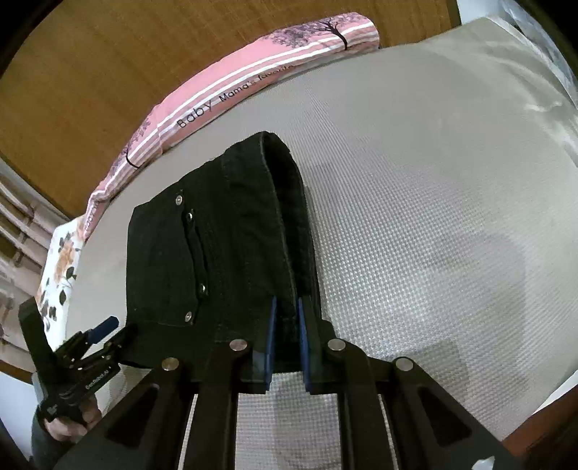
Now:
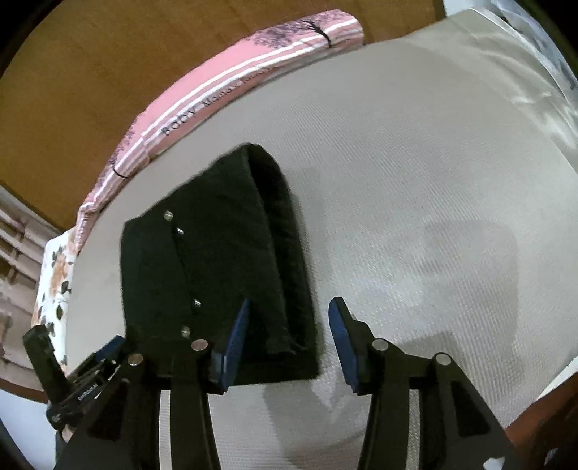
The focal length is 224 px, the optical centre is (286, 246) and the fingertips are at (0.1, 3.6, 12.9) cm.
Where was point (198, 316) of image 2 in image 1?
[206, 304]
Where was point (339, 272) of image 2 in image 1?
[348, 266]
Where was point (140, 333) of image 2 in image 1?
[144, 319]
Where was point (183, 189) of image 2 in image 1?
[196, 174]
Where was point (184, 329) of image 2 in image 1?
[188, 314]
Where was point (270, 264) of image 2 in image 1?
[281, 254]
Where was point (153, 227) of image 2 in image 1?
[163, 212]
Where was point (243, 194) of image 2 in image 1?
[257, 181]
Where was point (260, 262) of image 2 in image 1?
[272, 252]
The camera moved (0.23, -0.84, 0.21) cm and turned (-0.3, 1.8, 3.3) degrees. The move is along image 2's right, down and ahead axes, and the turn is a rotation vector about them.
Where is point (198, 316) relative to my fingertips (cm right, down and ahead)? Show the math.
Match in image 1: (206, 304)
Lens distortion: too large to triangulate
Depth ≈ 15.9 cm
Right of the camera ≈ -6.9 cm
Down from the camera ≈ 5.5 cm
Offset = (right, down, depth) − fingertips = (-6.9, 5.5, 15.9) − (0.1, 3.6, 12.9) = (-7.0, 1.9, 3.0) cm
Would the fingertips close on that exact spot? no
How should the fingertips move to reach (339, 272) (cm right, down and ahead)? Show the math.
Match in image 1: (348, 266)
Lens distortion: small
With the camera's turn undone = (348, 266) rotated by (0.3, -1.8, -3.3) degrees = (341, 261)
Parallax in y = 261 − 272 = -11 px
Pixels from centre = 261 − 246 = 15 px
Depth = (focal length × move down − pixels from centre × move ahead) / parallax = (224 × (-0.84) − 15 × 0.21) / (-11) = (-188.16 − 3.15) / (-11) = -191.31 / (-11) = 17.4 cm
Right of the camera = (x − centre x) × depth / focal length = (339 − 286) × 17.4 / 224 = 4.1 cm
Down from the camera = (y − centre y) × depth / focal length = (272 − 246) × 17.4 / 224 = 2.0 cm
Offset = (right, down, depth) − fingertips = (4.1, 2.0, 17.4) − (0.1, 3.6, 12.9) = (4.0, -1.6, 4.5) cm
Would the fingertips close on that exact spot? no
